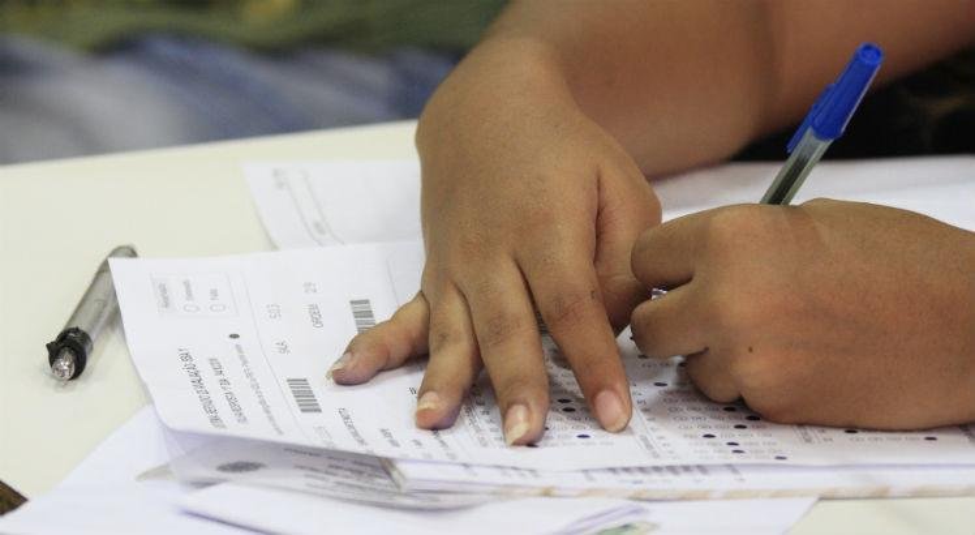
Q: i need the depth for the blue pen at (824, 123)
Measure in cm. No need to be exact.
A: 78 cm
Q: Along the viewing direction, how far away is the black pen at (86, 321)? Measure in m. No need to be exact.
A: 0.85 m
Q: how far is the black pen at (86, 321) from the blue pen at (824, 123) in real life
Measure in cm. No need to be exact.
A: 34 cm
